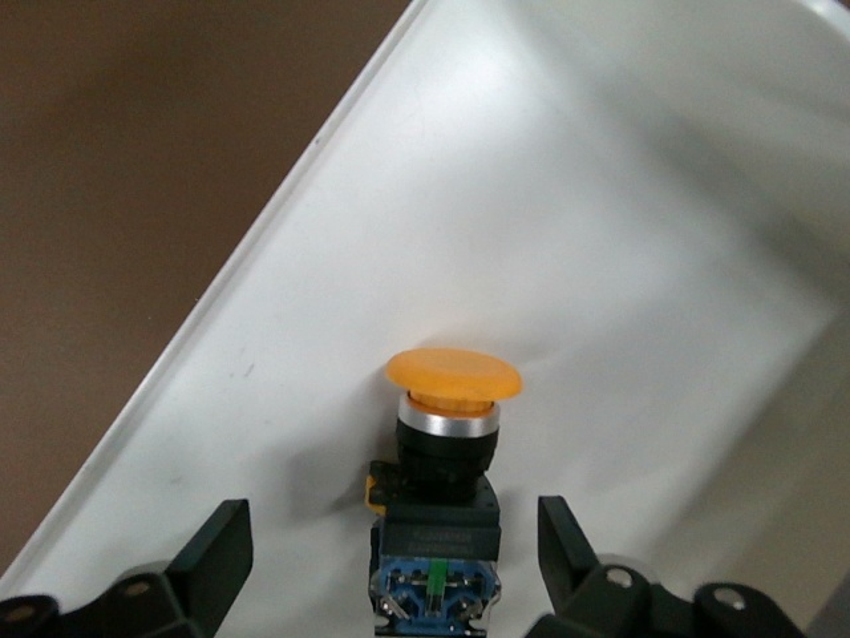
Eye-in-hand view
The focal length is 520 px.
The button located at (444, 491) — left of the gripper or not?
No
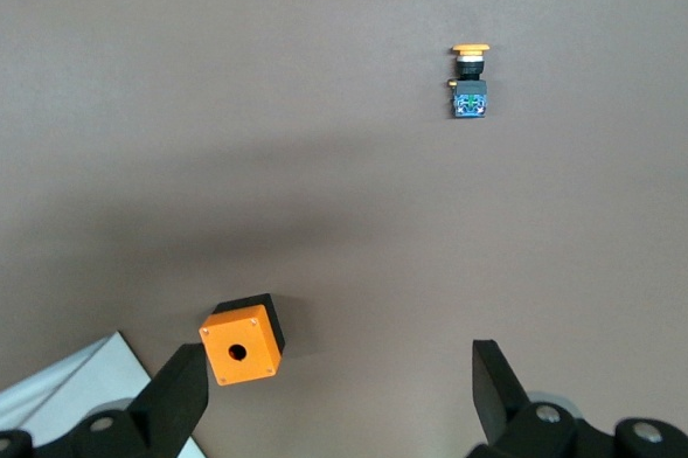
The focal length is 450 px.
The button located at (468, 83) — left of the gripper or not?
No
